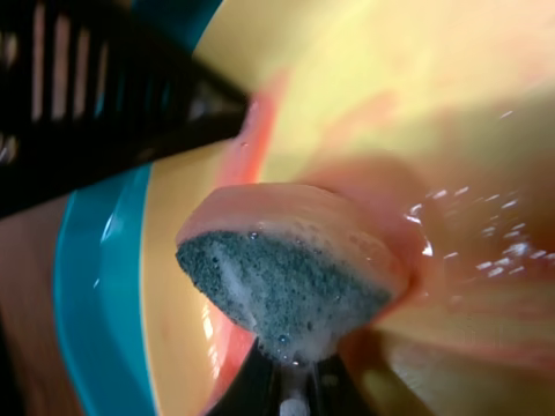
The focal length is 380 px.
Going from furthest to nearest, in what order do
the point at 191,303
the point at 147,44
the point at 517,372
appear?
1. the point at 191,303
2. the point at 147,44
3. the point at 517,372

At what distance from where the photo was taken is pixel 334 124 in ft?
0.32

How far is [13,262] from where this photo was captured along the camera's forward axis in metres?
0.26

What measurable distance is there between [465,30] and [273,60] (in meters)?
0.05

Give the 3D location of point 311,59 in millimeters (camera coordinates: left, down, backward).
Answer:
(-10, -41, -104)

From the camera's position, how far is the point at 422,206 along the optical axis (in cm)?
8.4

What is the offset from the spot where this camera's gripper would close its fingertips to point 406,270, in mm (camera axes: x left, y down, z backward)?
(-25, -20, 11)

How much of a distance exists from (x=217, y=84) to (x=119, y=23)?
3.0 cm

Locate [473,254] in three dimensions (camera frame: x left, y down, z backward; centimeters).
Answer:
(-4.1, 1.0, -7.7)

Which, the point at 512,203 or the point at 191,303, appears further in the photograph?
the point at 191,303

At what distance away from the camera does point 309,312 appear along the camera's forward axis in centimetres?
7.5

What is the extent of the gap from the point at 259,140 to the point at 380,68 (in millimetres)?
42

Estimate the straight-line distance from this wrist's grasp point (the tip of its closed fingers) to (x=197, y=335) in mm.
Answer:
40

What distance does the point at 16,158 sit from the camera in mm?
89

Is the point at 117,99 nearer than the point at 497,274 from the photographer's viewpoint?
No

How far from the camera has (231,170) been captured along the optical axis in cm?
12.4

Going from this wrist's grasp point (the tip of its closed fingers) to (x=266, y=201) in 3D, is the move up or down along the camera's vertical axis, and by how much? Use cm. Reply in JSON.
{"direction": "up", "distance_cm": 3.6}

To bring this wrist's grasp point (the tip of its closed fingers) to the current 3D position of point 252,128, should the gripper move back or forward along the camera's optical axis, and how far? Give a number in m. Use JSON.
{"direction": "forward", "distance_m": 0.024}

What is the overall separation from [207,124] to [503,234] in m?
0.08

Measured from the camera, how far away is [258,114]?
0.12 metres

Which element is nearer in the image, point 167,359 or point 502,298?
point 502,298

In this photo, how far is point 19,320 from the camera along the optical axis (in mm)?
255

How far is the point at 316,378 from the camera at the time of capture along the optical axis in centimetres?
6.5

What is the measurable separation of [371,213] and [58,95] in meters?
0.08

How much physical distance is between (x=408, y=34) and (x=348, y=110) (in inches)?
0.88

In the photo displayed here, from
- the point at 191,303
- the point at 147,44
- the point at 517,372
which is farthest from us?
the point at 191,303

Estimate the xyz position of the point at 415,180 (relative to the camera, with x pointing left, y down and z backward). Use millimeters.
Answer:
(-32, -6, -85)
